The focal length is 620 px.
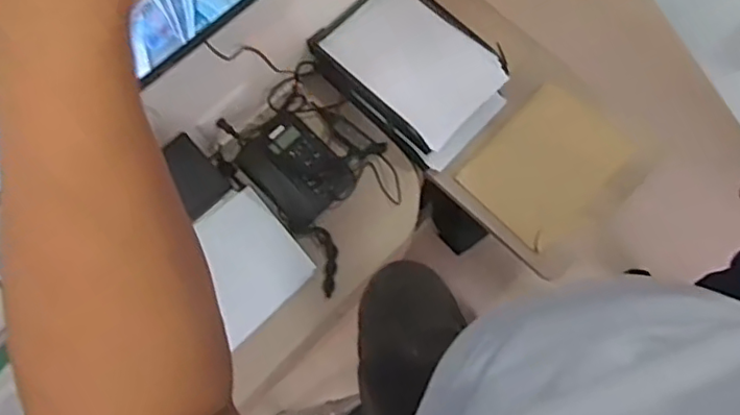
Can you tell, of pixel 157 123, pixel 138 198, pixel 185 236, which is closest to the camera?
pixel 138 198

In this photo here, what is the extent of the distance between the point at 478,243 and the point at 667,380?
61.44 inches

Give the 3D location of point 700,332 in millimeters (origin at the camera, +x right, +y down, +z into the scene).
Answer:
(187, 71, 344)

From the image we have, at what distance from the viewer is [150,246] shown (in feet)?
0.920

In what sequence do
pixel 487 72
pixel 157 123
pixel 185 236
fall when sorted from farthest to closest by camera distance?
pixel 487 72
pixel 157 123
pixel 185 236

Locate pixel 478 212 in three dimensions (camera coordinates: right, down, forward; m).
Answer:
(0.224, 0.009, 1.270)

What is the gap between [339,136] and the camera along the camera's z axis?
1.242 meters

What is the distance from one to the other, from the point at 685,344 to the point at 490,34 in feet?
3.674

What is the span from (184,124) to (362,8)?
409mm

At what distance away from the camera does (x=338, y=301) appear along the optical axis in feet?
3.922

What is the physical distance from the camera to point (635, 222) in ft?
6.277

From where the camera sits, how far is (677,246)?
73.63 inches

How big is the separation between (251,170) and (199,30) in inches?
16.68

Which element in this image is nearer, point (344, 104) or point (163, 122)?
point (163, 122)

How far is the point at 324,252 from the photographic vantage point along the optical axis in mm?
1197

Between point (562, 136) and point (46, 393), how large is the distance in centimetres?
121.8

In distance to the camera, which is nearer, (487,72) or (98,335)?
(98,335)

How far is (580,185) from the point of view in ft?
4.388

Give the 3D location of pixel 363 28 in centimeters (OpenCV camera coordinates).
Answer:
(-1.2, -35.4, 121.9)

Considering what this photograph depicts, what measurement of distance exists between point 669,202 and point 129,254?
1.844 metres

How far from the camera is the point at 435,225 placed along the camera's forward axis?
1.848 m

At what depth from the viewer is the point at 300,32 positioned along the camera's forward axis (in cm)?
122.0

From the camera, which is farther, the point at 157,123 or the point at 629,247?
the point at 629,247
